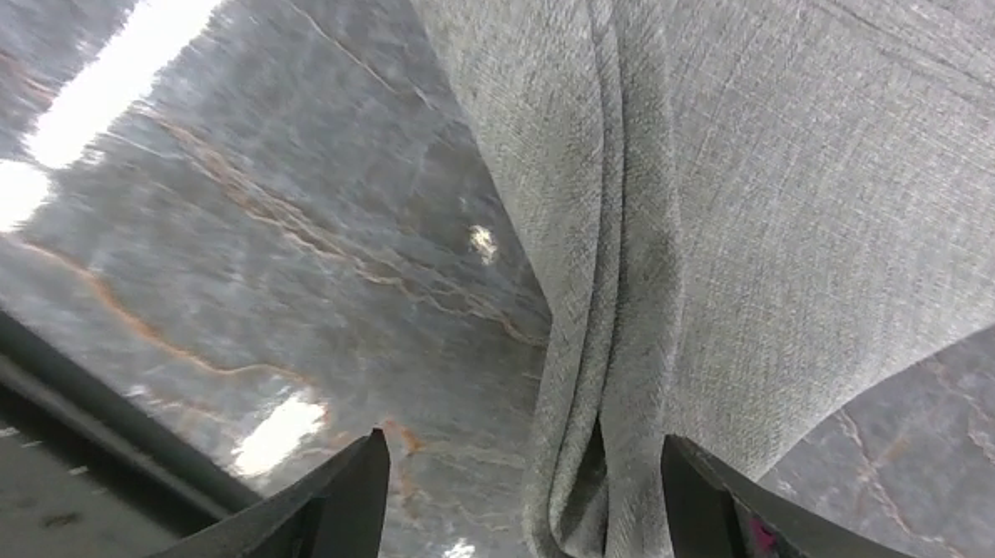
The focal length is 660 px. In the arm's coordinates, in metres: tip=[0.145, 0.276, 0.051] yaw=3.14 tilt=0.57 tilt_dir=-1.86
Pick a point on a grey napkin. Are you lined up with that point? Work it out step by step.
Grey napkin: at (778, 172)
Going straight down, the gripper lands at: (499, 389)
Gap right in the picture ≈ 0.078 m
Gap up in the picture ≈ 0.059 m
Picture right, in the arm's axes = (cos(yaw), sin(yaw)) = (cos(3.14), sin(3.14)) = (-1.000, 0.002)
Picture up, in the arm's axes = (-sin(yaw), cos(yaw)) = (-0.002, -1.000)
Move = gap right × picture right + gap up × picture up = 0.078 × (-1.000, 0.002) + 0.059 × (-0.002, -1.000) = (-0.078, -0.059) m
Goal = tip + move = (0.145, 0.276) + (-0.078, -0.059) = (0.067, 0.217) m
Length of the move = √((-0.078)² + (-0.059)²) = 0.098 m
Lined up (within 0.02 m)? 0.098 ≥ 0.02, so no
